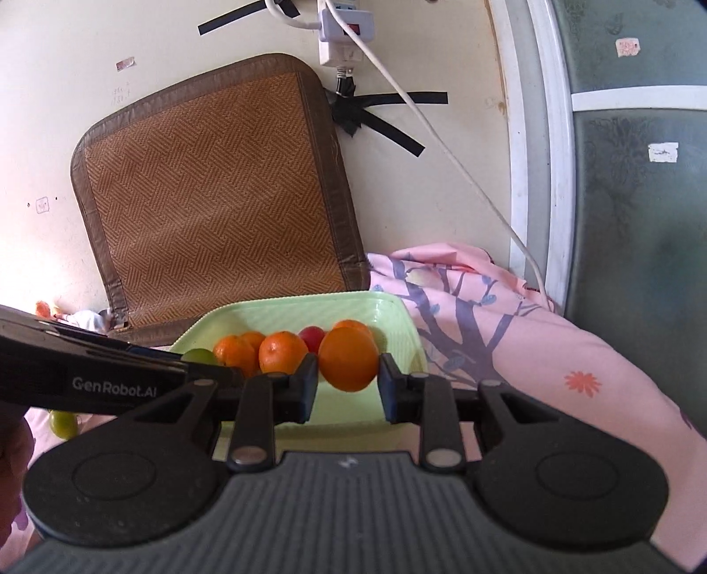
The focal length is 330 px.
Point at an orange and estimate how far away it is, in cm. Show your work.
Pixel: (347, 349)
Opposite edges: (348, 326), (348, 391)
Apparent span = 391 − 326 = 65 px
Real span ≈ 2.7 cm
Distance = focal length × real span ÷ apparent span = 330 × 2.7 ÷ 65 = 13.7 cm
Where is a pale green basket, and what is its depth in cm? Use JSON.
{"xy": [391, 326], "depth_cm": 25.0}
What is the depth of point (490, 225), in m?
0.46
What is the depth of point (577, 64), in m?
0.25
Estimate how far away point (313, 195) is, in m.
0.39
